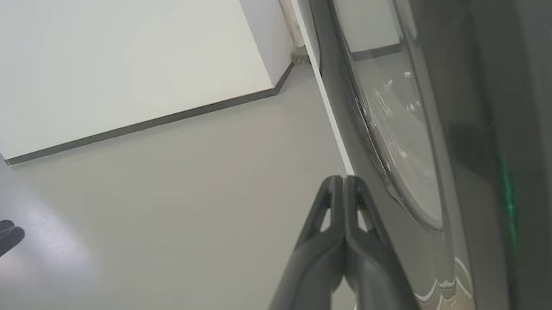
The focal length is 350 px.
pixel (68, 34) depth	5.9 feet
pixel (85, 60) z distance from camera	6.1 feet
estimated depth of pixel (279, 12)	6.4 feet
